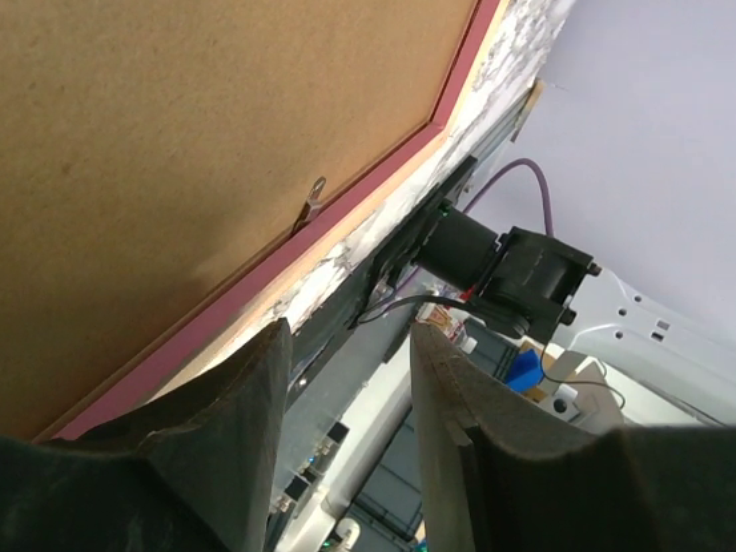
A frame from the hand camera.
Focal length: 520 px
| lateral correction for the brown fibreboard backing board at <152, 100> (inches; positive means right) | -1.0 |
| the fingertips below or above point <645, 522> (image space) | above |
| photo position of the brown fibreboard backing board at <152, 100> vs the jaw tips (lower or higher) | higher |
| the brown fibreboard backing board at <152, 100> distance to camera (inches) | 3.0 |
